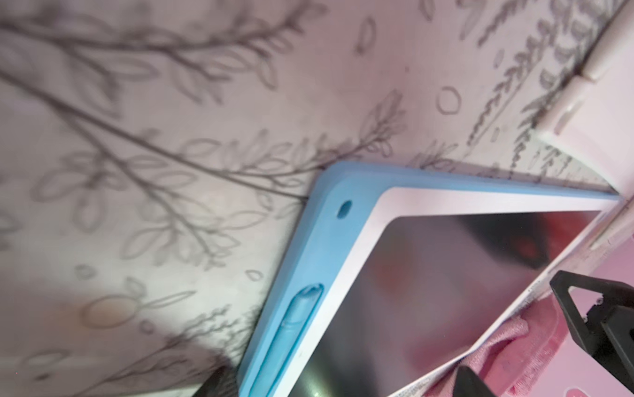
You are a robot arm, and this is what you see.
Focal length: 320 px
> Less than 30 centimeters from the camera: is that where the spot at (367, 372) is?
yep
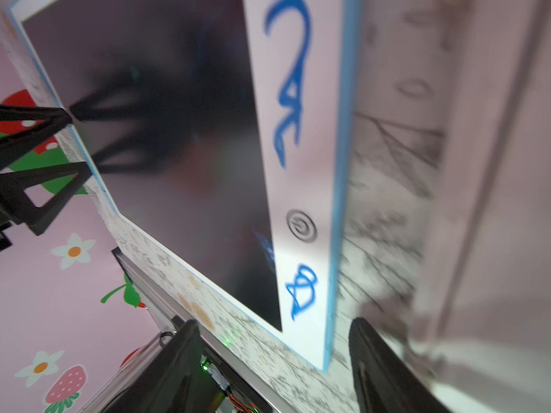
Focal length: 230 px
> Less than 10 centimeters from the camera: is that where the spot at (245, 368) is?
nope
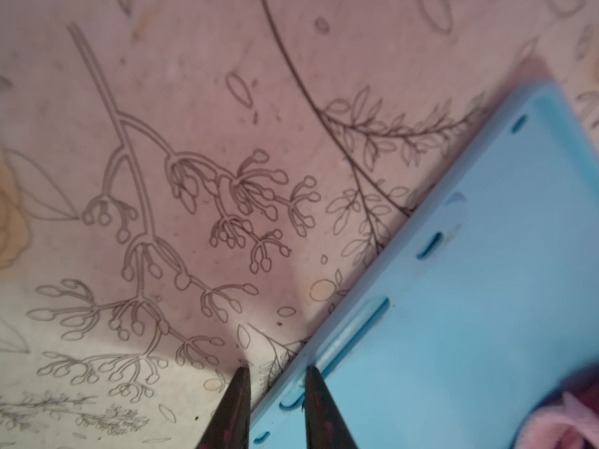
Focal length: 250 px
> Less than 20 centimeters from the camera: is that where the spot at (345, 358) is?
yep
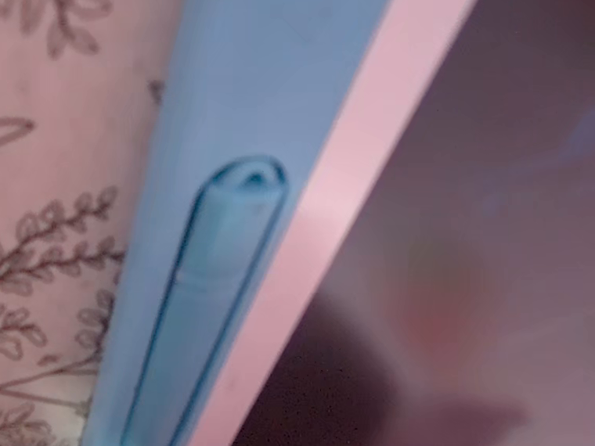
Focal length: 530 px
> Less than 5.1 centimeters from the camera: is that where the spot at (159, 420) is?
nope
